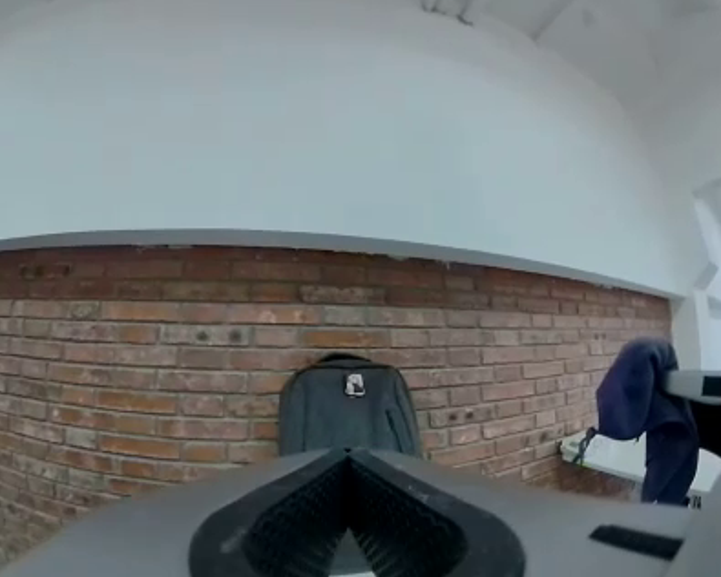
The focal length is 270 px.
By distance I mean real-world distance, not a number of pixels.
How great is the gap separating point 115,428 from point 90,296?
14.24 inches

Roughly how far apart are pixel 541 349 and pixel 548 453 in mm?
380

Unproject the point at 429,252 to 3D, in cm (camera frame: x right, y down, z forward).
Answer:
(18.6, -9.7, 73.3)

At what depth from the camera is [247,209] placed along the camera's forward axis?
56.7 centimetres

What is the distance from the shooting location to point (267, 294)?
68.1cm

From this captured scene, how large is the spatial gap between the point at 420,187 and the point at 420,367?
485mm

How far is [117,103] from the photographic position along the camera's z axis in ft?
1.77

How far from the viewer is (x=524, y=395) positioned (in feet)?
2.65

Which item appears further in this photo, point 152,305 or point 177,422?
point 152,305

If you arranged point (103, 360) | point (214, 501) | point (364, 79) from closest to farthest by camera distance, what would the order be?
point (214, 501) < point (103, 360) < point (364, 79)

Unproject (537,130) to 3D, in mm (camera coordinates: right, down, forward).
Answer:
(702, -635, 935)

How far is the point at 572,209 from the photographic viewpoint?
2.882 feet

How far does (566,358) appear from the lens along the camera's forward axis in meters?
0.89

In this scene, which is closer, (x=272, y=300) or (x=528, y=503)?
(x=528, y=503)

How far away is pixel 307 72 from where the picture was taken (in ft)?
2.31

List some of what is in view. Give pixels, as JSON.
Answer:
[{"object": "cloth", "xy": [650, 411]}]

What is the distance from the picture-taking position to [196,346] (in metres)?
0.60

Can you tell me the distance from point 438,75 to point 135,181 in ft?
3.27
